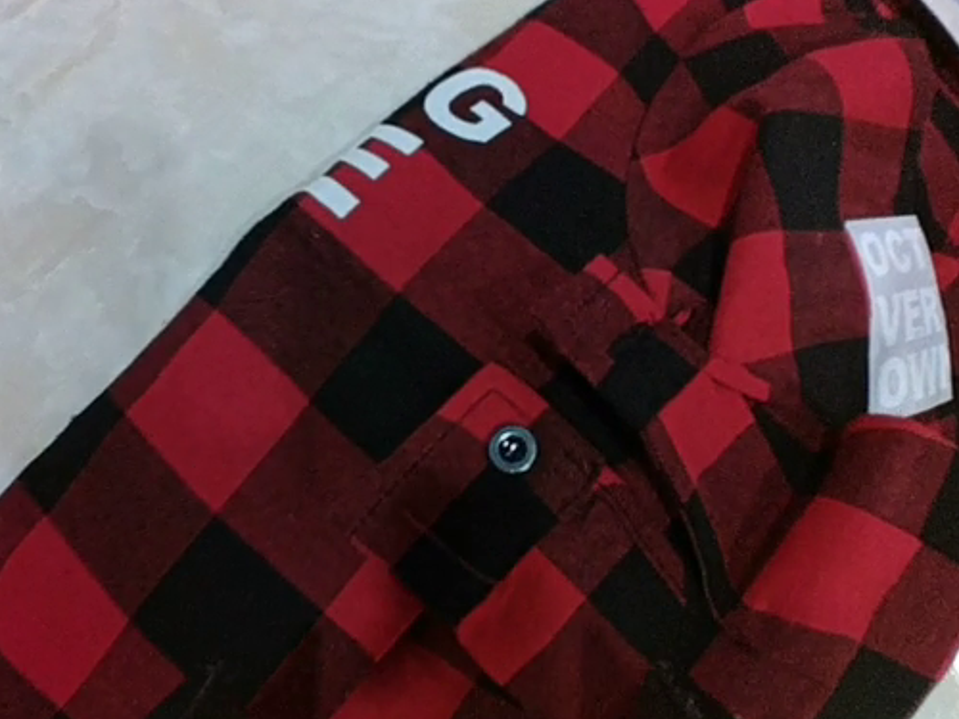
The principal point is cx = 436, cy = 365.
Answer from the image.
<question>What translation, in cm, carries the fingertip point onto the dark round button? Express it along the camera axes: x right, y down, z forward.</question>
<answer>(1.8, -3.1, 6.7)</answer>
